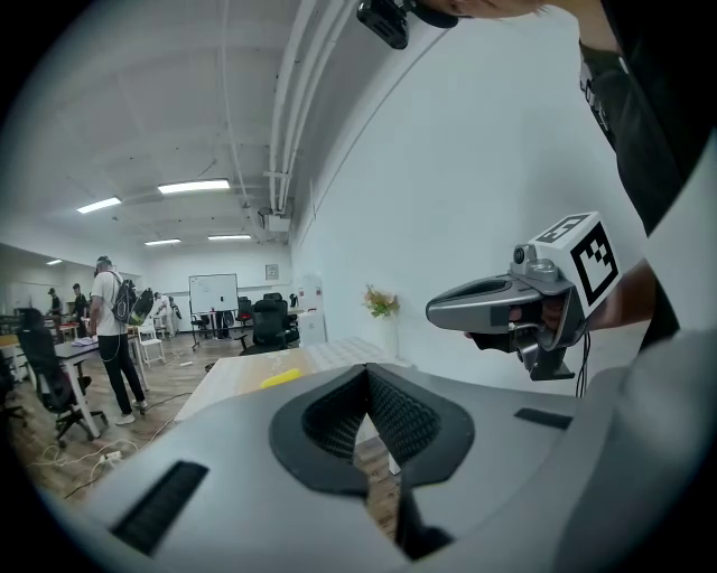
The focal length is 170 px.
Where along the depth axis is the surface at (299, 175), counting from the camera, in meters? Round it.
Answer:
2.43 meters
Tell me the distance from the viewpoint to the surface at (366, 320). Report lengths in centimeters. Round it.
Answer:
103 centimeters
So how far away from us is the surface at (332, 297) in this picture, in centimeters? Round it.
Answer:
160 centimeters
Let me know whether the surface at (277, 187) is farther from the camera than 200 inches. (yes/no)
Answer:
no
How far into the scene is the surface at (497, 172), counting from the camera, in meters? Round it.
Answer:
0.32 meters
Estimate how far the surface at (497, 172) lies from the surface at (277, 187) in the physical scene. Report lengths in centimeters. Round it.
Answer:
278 centimeters
